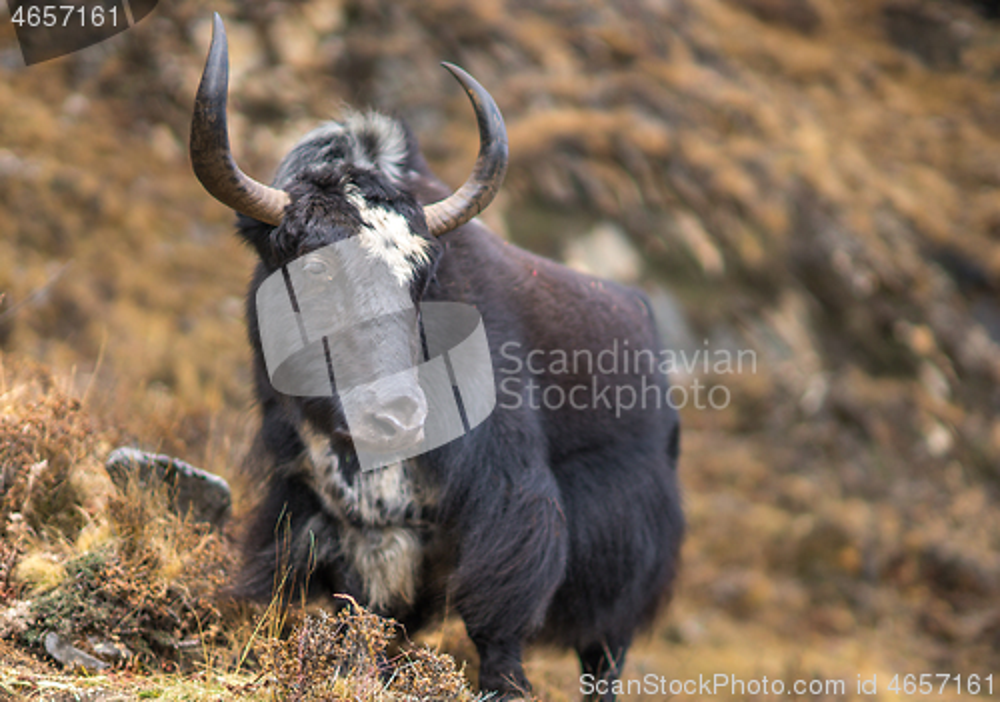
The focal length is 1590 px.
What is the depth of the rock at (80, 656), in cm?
584.4
